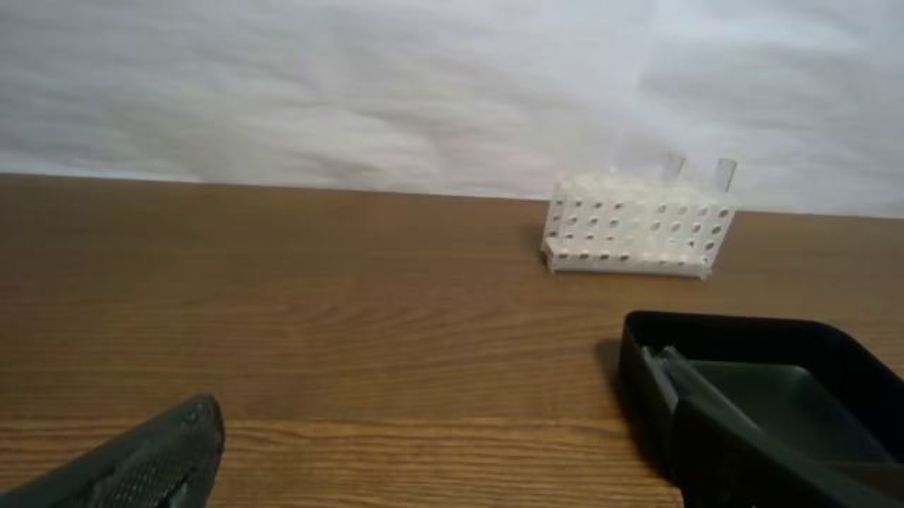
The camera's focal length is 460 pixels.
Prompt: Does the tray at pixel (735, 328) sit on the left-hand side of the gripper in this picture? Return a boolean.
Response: False

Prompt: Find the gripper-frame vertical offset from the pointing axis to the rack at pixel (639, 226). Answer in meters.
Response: 0.109 m down.

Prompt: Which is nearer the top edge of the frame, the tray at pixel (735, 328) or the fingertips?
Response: The tray at pixel (735, 328).

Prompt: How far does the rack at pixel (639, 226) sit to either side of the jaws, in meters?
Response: 0.178 m to the right.

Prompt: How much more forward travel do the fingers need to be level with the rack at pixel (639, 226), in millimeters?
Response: Approx. 373 mm.

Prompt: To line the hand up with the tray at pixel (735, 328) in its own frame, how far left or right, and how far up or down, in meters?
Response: 0.219 m to the right, 0.140 m down.

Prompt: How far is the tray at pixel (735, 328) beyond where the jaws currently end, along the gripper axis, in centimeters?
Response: Approx. 24.2 cm.

